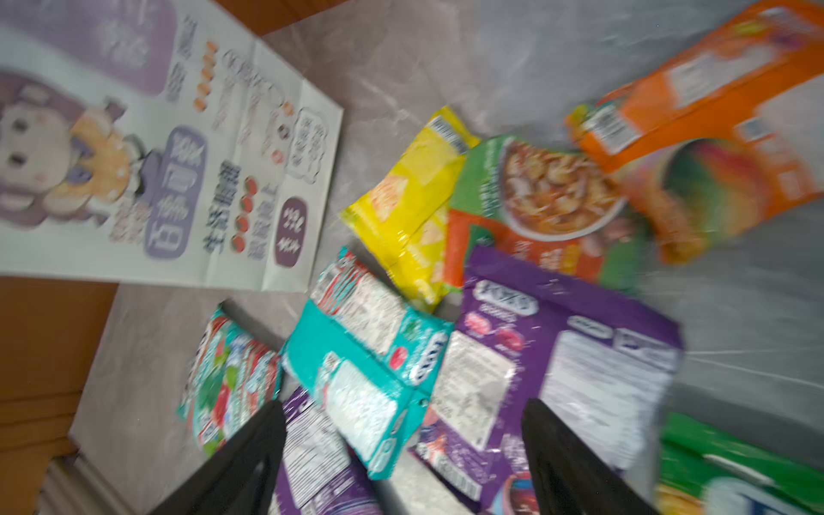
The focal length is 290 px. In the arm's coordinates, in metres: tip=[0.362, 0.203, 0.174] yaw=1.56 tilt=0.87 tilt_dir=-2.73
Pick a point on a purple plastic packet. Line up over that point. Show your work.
Purple plastic packet: at (550, 338)
Spot straight below the gripper: (479, 377)
Error right in the image ≈ 0.050 m
Error up in the image ≈ 0.025 m
Image right, in the arm's axes = (cos(yaw), sin(yaw)) = (cos(1.56), sin(1.56)) = (0.011, 1.000)
Image up, in the arm's axes = (-sin(yaw), cos(yaw)) = (-1.000, 0.011)
Move = error right × image right + error up × image up = 0.050 × (0.011, 1.000) + 0.025 × (-1.000, 0.011) = (-0.024, 0.050) m
New position = tip + move = (0.362, 0.203) + (-0.024, 0.050) = (0.338, 0.253) m
Distance to move = √((-0.024)² + 0.050²) = 0.055 m
Lined up before the move (within 0.02 m)? 0.055 ≥ 0.02, so no
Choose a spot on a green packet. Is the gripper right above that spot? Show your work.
Green packet: at (722, 476)
Spot straight below the gripper: (479, 377)
Error right in the image ≈ 0.123 m
Error up in the image ≈ -0.043 m
Image right, in the arm's axes = (cos(yaw), sin(yaw)) = (cos(1.56), sin(1.56)) = (0.011, 1.000)
Image up, in the arm's axes = (-sin(yaw), cos(yaw)) = (-1.000, 0.011)
Move = error right × image right + error up × image up = 0.123 × (0.011, 1.000) + (-0.043) × (-1.000, 0.011) = (0.044, 0.123) m
New position = tip + move = (0.362, 0.203) + (0.044, 0.123) = (0.406, 0.326) m
Distance to move = √(0.044² + 0.123²) = 0.131 m
Lined up (within 0.02 m)? 0.131 ≥ 0.02, so no
